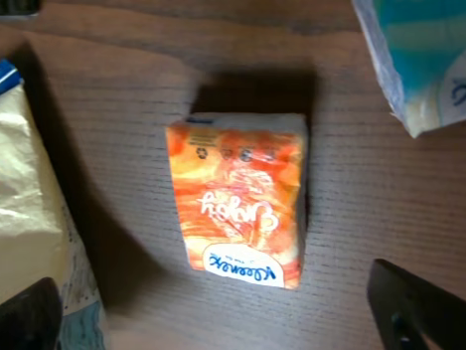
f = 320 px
The orange pack lies to the gripper's right.
The along-axis distance from the fingertips to the orange pack works out to four centimetres.
